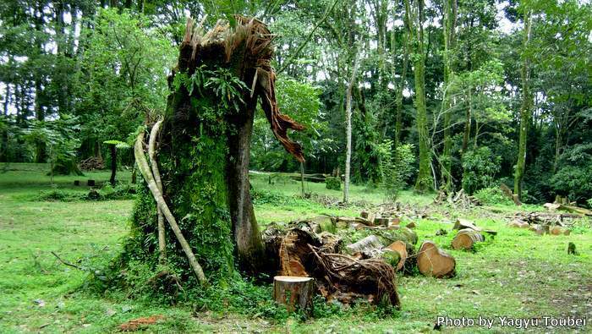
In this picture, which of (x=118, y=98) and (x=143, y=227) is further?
(x=118, y=98)

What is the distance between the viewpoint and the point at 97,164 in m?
28.2

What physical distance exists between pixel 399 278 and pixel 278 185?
17.2 m

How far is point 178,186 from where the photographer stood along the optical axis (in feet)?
17.6

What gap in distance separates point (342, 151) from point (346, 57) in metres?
13.5

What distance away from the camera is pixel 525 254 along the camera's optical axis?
8.53 meters

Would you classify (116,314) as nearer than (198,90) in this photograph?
Yes

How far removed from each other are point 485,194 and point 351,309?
55.4 feet

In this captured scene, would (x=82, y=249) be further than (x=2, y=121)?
No

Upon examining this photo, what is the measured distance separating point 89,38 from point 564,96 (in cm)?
1858

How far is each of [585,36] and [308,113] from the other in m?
11.3

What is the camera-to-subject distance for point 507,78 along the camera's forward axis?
32188 millimetres

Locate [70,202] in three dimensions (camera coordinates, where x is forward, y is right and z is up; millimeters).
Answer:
(14703, -7626, -1202)

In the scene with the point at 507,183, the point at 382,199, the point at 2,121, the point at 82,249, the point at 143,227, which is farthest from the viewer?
the point at 507,183

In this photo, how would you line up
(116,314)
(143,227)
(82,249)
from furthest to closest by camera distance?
(82,249) → (143,227) → (116,314)

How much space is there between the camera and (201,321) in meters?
4.28

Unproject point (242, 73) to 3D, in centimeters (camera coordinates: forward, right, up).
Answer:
(570, -70, 123)

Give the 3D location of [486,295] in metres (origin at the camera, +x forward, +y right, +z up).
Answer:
(5.83, 2.56, -1.72)

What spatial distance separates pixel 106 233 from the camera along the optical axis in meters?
9.45

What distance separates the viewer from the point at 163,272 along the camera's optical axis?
4.78 metres

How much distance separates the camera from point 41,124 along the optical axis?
1584 cm

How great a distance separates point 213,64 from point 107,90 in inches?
553

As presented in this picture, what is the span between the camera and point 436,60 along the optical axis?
35000 mm
